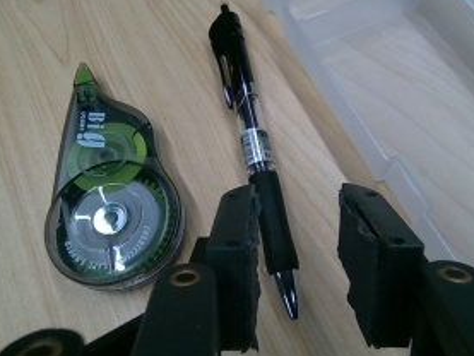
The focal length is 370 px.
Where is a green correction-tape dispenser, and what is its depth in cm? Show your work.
Position in the image: (113, 226)
Opposite edges: (102, 289), (137, 112)
Apparent span = √((137 − 102)² + (289 − 112)²) = 180 px
Real span ≈ 7.0 cm
Depth = focal length × real span / apparent span = 370 × 7.0 / 180 = 14.4 cm
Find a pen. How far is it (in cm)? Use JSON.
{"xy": [225, 33], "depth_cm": 17.2}
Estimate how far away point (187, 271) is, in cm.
6.9
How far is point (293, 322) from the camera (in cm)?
13.0
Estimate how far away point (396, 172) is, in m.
0.149
